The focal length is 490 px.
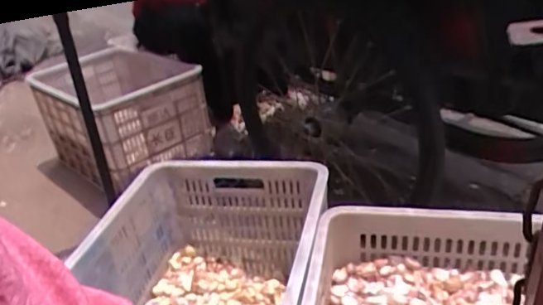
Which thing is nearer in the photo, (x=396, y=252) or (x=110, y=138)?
(x=396, y=252)

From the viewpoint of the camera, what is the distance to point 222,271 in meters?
1.028

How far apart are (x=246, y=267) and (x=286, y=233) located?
0.130 m

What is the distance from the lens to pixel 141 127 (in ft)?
4.740

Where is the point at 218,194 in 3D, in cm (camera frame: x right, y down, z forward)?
(-10.8, 8.6, 101.1)

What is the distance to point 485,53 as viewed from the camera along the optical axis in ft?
2.345

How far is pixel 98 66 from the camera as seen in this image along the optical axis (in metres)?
1.939

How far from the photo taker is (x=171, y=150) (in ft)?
5.010

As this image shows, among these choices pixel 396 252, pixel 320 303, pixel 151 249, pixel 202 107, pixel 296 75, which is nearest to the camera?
pixel 320 303

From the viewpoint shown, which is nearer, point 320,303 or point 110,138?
point 320,303

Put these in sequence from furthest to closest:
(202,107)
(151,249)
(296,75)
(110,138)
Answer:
(202,107)
(110,138)
(296,75)
(151,249)

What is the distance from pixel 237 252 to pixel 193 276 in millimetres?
116

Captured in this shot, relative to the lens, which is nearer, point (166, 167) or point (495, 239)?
point (495, 239)

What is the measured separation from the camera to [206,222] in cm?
105.6

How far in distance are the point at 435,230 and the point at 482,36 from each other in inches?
11.84

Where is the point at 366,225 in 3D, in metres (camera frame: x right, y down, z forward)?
(0.155, 0.119, 0.805)

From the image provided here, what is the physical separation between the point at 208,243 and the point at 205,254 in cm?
2.5

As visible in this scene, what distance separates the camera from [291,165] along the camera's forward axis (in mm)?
942

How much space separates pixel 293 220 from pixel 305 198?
6.7 centimetres

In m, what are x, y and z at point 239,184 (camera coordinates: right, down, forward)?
(-0.064, 0.064, 0.985)

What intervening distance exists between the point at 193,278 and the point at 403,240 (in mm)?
440

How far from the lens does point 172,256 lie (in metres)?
1.051

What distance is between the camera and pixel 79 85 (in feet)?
3.842
